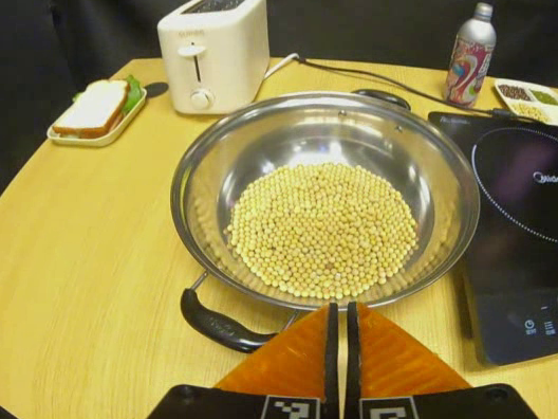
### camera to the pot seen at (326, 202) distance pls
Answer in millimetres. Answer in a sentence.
The photo places the pot seen at (326, 202) at a depth of 320 mm.

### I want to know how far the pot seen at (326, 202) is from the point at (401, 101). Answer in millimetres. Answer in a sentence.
The pot seen at (326, 202) and the point at (401, 101) are 257 mm apart.

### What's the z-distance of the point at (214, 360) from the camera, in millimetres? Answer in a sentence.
From where the picture was taken, the point at (214, 360) is about 242 mm away.

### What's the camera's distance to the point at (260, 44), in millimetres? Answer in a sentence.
The distance from the camera to the point at (260, 44) is 466 mm.

